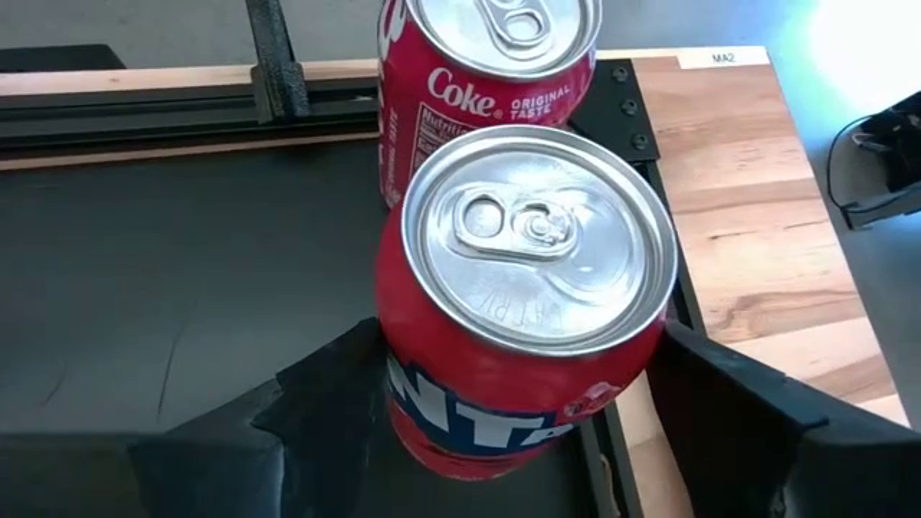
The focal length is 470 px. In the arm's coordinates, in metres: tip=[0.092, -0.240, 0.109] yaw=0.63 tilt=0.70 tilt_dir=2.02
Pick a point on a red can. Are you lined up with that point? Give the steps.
Red can: pixel (525, 288)
Spot straight below the gripper: (511, 339)
Error right in the image: about -0.004 m
Error up in the image: about 0.005 m
Image right, in the arm's axes = (cos(yaw), sin(yaw)) = (cos(0.63), sin(0.63)) = (0.808, 0.589)
Image up, in the arm's axes = (-sin(yaw), cos(yaw)) = (-0.589, 0.808)
Move = error right * image right + error up * image up = -0.004 * (0.808, 0.589) + 0.005 * (-0.589, 0.808) = (-0.006, 0.002) m
Target = tip + move = (0.092, -0.240) + (-0.006, 0.002) = (0.086, -0.238) m
Distance to move = sqrt((-0.006)^2 + 0.002^2) = 0.006 m
Lined up (within 0.02 m)? 0.006 < 0.02, so yes
